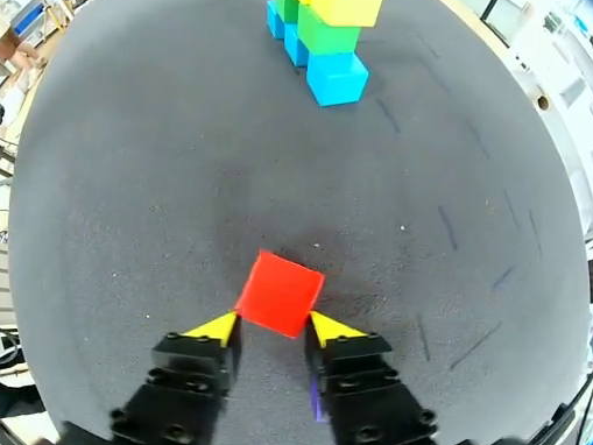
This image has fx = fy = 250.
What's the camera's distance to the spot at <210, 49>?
169 mm
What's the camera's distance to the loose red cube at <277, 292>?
95 mm
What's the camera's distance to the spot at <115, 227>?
131 mm
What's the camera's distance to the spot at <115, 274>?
125 mm
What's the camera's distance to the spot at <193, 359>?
62 mm
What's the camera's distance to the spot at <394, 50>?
179 mm
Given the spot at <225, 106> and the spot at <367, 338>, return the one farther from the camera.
The spot at <225, 106>
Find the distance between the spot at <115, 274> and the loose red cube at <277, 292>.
112 mm
